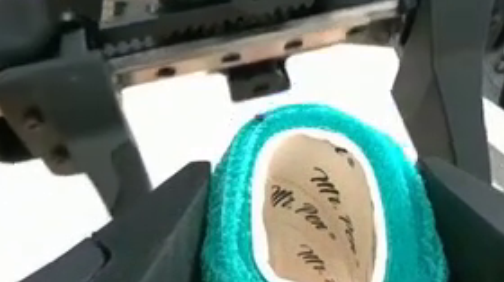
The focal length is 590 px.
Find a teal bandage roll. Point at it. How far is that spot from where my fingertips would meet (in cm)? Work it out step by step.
Where the fingertips would meet: pixel (327, 194), depth ≈ 10.9 cm
Teal bandage roll: pixel (323, 261), depth ≈ 11.6 cm
Forward = object depth − fingertip depth = 11.6 − 10.9 = 0.7 cm
Right of the fingertips ≈ 0.0 cm
Down from the fingertips ≈ 1.5 cm
Straight-line distance = √(forward² + right² + down²) = √(0.7² + 0.0² + 1.5²) = 1.7 cm
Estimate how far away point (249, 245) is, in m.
0.09
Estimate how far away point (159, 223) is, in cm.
7.8
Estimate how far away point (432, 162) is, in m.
0.10
